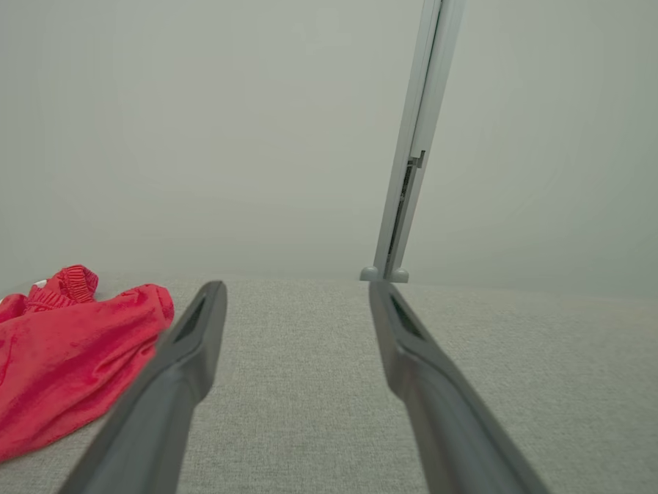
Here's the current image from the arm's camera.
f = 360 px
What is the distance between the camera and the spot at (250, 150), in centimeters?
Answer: 68.7
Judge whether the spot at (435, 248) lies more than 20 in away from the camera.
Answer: Yes.
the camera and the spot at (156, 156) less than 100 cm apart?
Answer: Yes.
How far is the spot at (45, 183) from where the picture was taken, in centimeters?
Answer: 65.6
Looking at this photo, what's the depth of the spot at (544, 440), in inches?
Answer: 10.3
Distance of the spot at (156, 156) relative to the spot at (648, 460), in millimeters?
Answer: 758
